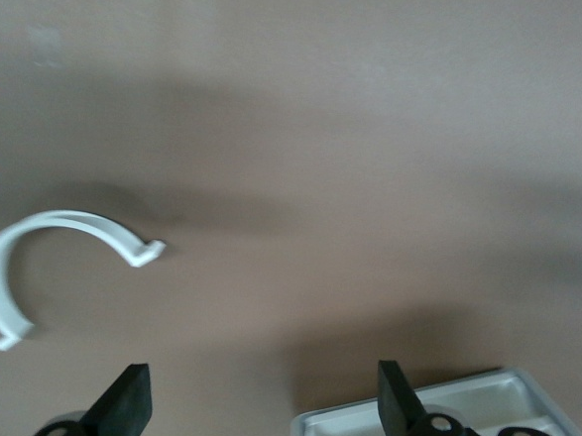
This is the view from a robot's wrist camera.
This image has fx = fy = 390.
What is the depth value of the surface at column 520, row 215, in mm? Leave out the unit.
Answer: 395
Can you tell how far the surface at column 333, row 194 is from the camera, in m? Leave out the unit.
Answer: 0.374
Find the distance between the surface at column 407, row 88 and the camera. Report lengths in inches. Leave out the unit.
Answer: 13.6
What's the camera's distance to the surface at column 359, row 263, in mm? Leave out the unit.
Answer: 401
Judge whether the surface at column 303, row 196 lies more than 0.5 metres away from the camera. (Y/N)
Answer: N
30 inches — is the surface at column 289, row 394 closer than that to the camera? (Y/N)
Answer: Y
